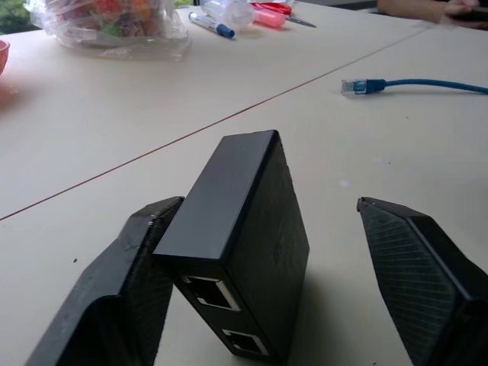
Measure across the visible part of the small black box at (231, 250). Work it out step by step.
Physical span ≈ 6.6 cm
Endpoints: (216, 333), (254, 133)
Span in pixels = √((254 - 216)² + (333 - 133)²) = 204 px
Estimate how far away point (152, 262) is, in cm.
7.3
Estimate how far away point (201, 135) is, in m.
0.23
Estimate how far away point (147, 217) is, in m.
0.08
